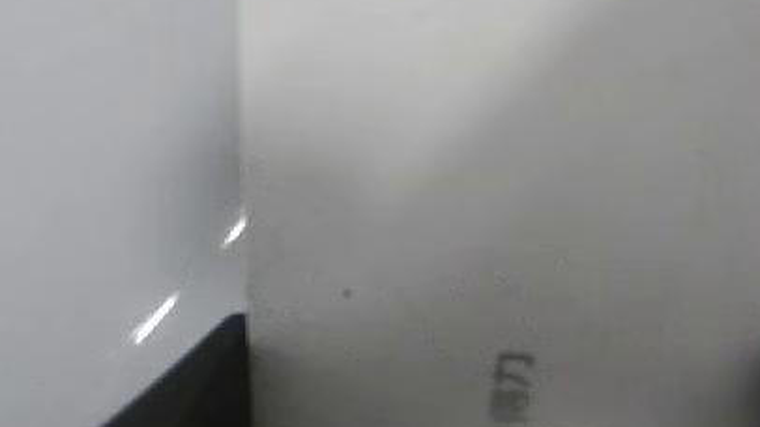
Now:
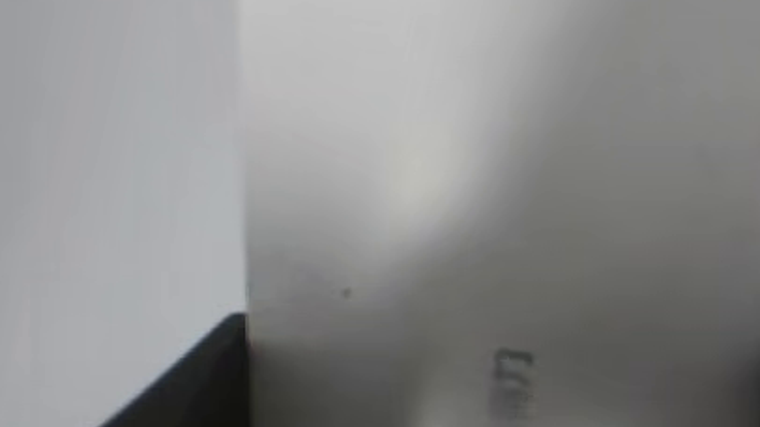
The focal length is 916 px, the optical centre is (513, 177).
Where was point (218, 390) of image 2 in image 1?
on the gripper
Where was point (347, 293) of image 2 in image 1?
moved
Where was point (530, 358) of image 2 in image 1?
moved
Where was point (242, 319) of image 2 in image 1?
on the gripper
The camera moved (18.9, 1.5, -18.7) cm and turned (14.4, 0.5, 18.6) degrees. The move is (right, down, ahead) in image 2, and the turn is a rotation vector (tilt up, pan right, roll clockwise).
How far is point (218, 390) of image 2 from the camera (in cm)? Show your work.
Match in image 1: it moves with the camera, so can't triangulate
Depth by eye ~ 9.5 cm
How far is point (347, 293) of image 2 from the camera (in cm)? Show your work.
Match in image 1: it moved, so can't triangulate
Depth by eye ~ 11.1 cm
